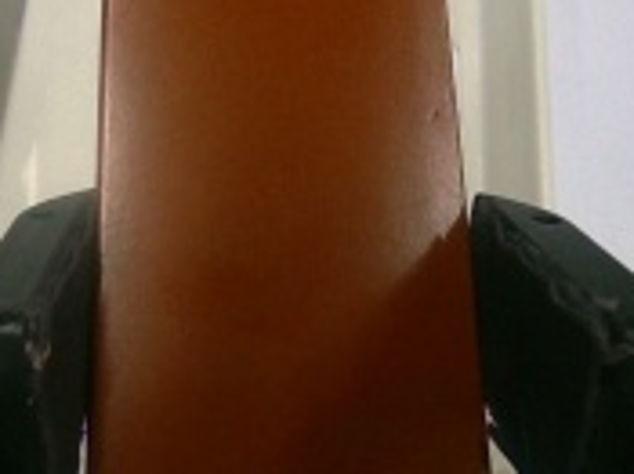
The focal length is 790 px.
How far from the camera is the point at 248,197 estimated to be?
8.6 centimetres

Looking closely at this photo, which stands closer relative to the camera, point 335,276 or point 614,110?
point 335,276

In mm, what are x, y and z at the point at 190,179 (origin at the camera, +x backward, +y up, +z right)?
(-86, 6, -14)

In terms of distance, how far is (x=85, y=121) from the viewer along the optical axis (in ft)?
0.868

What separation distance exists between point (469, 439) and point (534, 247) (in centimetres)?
2.1

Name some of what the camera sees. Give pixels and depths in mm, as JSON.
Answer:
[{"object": "box", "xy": [280, 222], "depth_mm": 86}, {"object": "tray", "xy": [505, 5], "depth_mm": 322}]

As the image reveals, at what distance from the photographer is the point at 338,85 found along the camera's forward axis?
91mm

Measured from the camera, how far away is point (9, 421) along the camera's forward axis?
2.54 inches

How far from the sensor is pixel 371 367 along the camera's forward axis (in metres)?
0.085

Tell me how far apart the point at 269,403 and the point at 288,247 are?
17mm

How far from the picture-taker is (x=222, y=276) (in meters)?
0.084

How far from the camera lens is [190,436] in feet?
0.260

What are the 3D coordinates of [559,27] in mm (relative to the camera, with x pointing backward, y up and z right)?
(-362, 93, 105)

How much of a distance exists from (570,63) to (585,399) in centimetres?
31.2

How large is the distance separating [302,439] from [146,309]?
21 mm

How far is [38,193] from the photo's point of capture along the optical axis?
0.252 meters

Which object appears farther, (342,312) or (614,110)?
(614,110)
